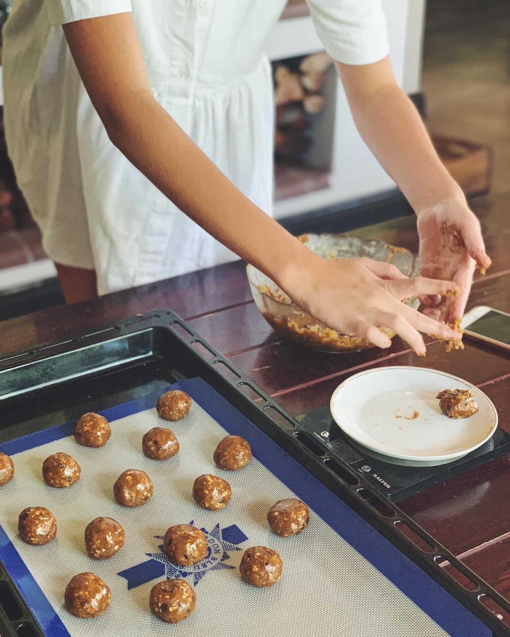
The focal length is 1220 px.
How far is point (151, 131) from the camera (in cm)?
111.7
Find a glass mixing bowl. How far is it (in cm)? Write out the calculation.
Location: (307, 322)
Opposite edges: (267, 322), (406, 249)
Size in the image = √((406 - 267)² + (322 - 249)²) = 157 px
Actual size ≈ 16.2 cm
Depth = focal length × actual size / size in the image = 1220 × 16.2 / 157 = 125.9 cm
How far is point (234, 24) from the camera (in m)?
1.397
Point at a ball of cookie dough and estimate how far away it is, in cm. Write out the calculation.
Location: (172, 600)
Opposite edges: (149, 604), (196, 597)
Size in the image = √((196 - 149)² + (604 - 597)²) = 48 px
Actual size ≈ 3.7 cm
Depth = focal length × actual size / size in the image = 1220 × 3.7 / 48 = 94.0 cm
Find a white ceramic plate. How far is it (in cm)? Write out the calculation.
Location: (409, 414)
Opposite edges: (331, 399), (495, 430)
Size in the image = √((495 - 331)² + (430 - 399)²) = 167 px
Actual size ≈ 15.3 cm
Depth = focal length × actual size / size in the image = 1220 × 15.3 / 167 = 111.8 cm
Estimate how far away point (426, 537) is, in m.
0.978
